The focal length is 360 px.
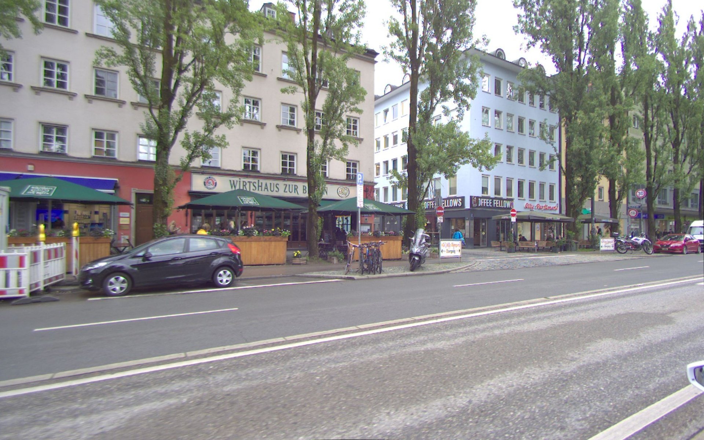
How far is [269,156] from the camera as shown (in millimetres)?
22250

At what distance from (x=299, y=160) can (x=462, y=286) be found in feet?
53.0

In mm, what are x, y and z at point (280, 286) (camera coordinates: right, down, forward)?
(-1984, 1637, 9681)

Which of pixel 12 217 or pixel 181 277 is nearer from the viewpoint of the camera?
pixel 181 277

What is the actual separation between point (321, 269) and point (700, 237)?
33.0 metres

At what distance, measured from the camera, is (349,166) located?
82.9 feet

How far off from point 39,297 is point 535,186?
3803 centimetres

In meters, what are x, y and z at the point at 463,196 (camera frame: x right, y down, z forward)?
(9.46, -2.20, 31.49)

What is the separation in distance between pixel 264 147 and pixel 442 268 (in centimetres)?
1346

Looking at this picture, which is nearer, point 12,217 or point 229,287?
point 229,287

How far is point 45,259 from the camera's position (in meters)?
8.98

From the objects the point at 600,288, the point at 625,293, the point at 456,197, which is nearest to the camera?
the point at 625,293

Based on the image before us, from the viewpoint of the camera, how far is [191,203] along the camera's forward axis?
55.7ft

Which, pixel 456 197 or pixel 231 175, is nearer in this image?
pixel 231 175

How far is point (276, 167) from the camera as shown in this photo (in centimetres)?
2246

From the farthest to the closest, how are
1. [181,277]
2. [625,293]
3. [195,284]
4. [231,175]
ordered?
[231,175] → [195,284] → [181,277] → [625,293]

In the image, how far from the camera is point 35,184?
11859 millimetres

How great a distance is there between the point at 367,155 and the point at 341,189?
126 inches

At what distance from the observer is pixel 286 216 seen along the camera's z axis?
26.5m

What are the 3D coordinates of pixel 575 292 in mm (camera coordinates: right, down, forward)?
(4726, 1440, 7711)

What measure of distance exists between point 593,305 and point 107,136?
2153cm

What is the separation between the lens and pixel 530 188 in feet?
119

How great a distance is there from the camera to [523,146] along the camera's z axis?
3506cm
